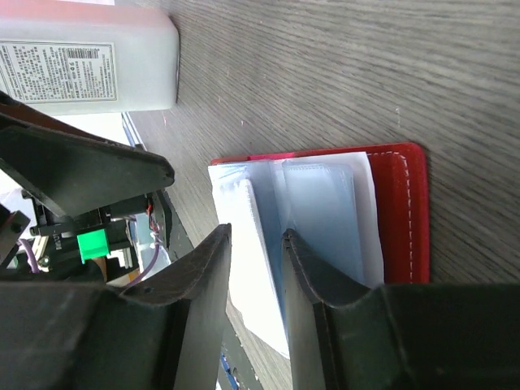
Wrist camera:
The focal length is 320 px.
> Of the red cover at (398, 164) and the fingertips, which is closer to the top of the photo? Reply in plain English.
The red cover at (398, 164) is closer to the top edge than the fingertips.
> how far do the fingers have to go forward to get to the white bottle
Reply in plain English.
The gripper's remaining advance to be level with the white bottle is 0.137 m.
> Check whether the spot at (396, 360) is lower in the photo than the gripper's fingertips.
Yes.
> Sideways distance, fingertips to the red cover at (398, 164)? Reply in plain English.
Lining my fingers up with the red cover takes a sideways move of 0.042 m right.
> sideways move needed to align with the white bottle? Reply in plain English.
To be in line with the white bottle, the fingertips should slide 0.131 m left.
